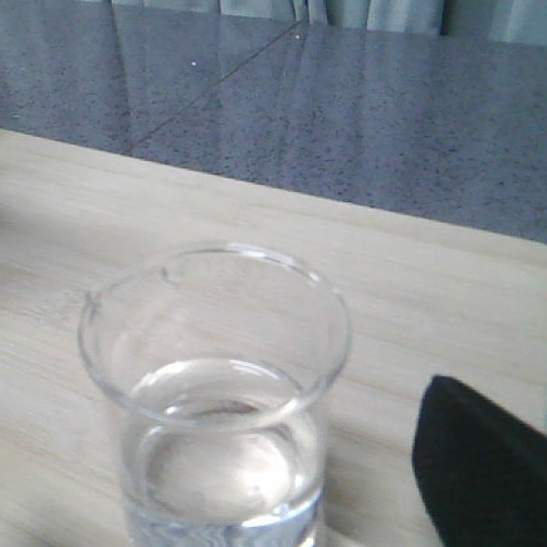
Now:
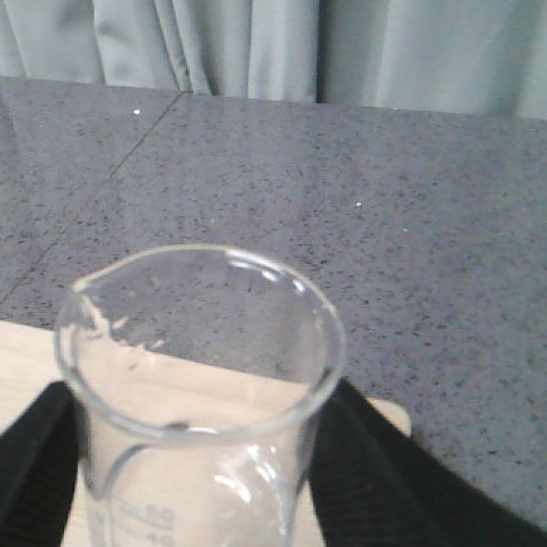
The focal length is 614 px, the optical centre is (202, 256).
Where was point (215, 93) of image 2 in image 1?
[333, 24]
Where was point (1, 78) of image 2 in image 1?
[119, 6]
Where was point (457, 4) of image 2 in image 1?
out of view
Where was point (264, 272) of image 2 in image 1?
moved
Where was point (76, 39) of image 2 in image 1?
out of view
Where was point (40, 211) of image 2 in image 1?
[157, 98]
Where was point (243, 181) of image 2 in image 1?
[363, 88]
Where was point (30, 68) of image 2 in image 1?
out of view
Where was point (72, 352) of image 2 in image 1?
moved
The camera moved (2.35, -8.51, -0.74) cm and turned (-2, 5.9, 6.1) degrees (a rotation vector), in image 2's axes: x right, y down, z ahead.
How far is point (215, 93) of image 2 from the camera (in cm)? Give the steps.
Same point in image 1: (333, 24)
Lens distortion: small
Corrected for the turn = (333, 24) rotated by (2, -5.9, -6.1) degrees = (243, -7)
Disparity in y = -7 - 93 = -100 px
Pixels from centre = -7 - 256 = -263 px
Depth = (focal length * move down - pixels from centre * move ahead) / disparity = (614 * (-8.51) - (-263) * (-0.74)) / (-100) = (-5225.14 - 194.62) / (-100) = -5419.76 / (-100) = 54.2 cm
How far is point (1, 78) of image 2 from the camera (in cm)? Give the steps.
Same point in image 1: (119, 6)
Lens distortion: small
Corrected for the turn = (119, 6) rotated by (2, -5.9, -6.1) degrees = (23, -11)
Disparity in y = -11 - 78 = -89 px
Pixels from centre = -11 - 256 = -267 px
Depth = (focal length * move down - pixels from centre * move ahead) / disparity = (614 * (-8.51) - (-267) * (-0.74)) / (-89) = (-5225.14 - 197.58) / (-89) = -5422.72 / (-89) = 60.9 cm
